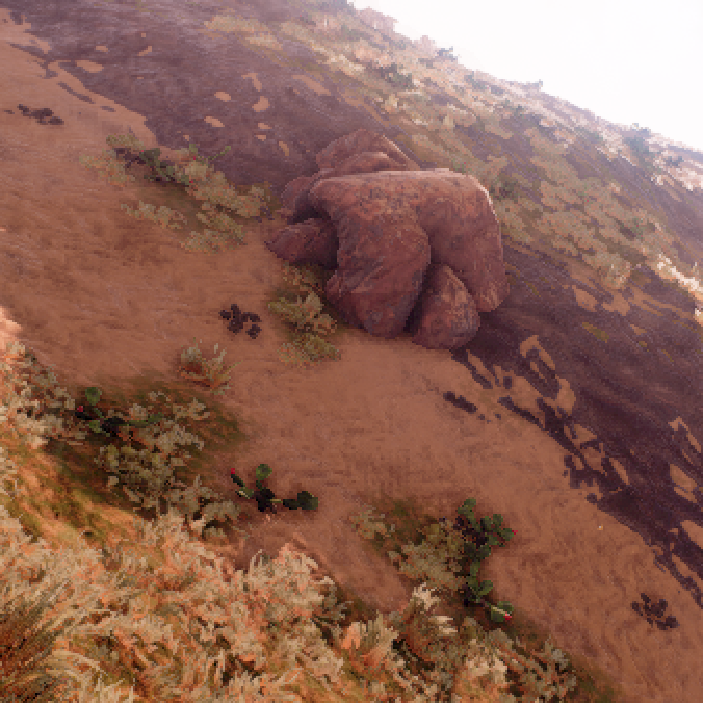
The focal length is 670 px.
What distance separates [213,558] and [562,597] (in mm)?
4445

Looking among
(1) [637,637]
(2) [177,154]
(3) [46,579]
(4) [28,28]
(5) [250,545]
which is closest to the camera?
(3) [46,579]

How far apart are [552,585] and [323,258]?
22.7 feet

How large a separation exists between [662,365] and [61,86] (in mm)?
13078

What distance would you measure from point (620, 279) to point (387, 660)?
11.1 meters

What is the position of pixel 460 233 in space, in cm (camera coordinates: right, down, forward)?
(204, -211, 1198)

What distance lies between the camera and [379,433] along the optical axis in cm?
877

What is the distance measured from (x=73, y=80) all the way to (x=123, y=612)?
13.6 metres

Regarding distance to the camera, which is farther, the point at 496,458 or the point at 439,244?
the point at 439,244

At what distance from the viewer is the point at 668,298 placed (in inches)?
563

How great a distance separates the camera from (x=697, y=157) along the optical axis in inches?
1272

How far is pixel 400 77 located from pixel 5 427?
16.8m

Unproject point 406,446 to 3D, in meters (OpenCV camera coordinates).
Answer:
(0.78, 1.28, 8.83)

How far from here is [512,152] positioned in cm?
1921

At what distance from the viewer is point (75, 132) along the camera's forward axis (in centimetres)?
1295

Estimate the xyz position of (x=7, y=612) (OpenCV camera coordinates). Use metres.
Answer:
(-1.52, 1.19, 3.23)

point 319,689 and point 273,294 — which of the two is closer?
point 319,689

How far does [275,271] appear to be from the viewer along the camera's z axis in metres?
11.5

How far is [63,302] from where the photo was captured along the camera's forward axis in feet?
25.9

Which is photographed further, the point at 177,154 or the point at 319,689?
the point at 177,154

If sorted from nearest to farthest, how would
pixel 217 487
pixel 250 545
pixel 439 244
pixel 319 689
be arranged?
pixel 319 689 < pixel 250 545 < pixel 217 487 < pixel 439 244

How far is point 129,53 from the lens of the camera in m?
16.4

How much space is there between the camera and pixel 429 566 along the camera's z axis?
6.74m
